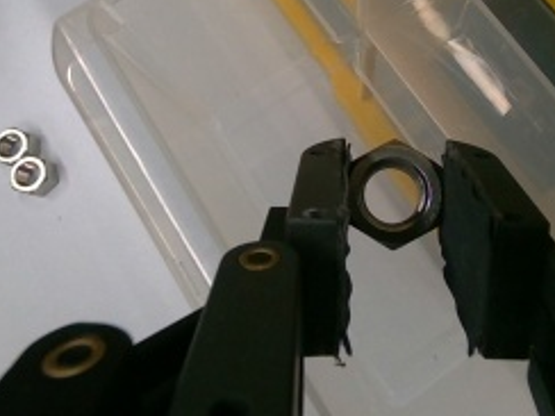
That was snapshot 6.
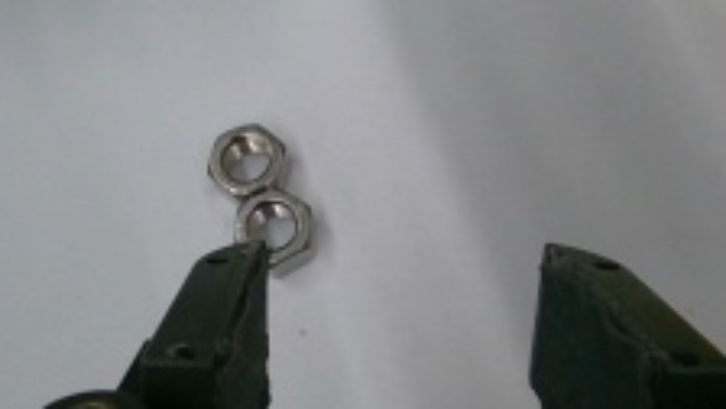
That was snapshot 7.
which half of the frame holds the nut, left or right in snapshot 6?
Left.
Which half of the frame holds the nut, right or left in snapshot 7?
Left.
